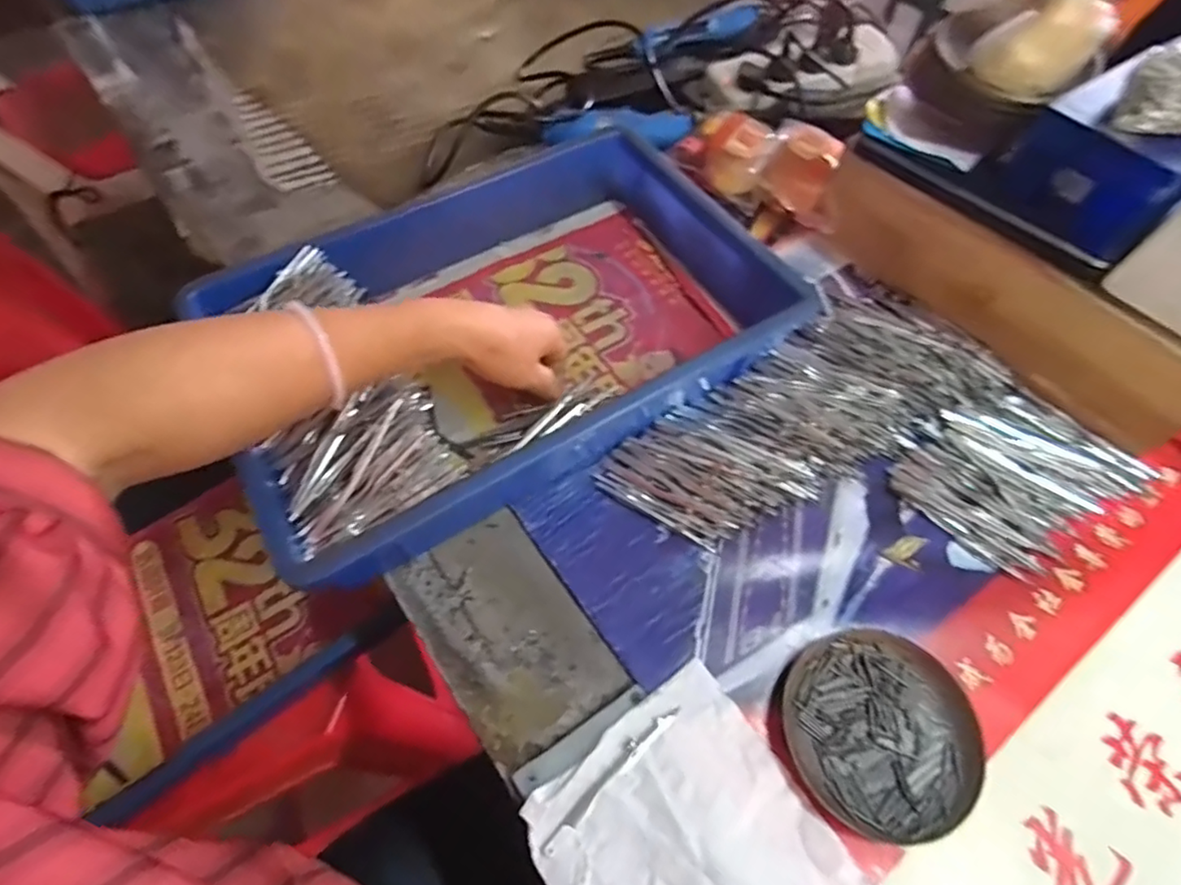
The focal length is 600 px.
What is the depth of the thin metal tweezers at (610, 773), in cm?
35.6
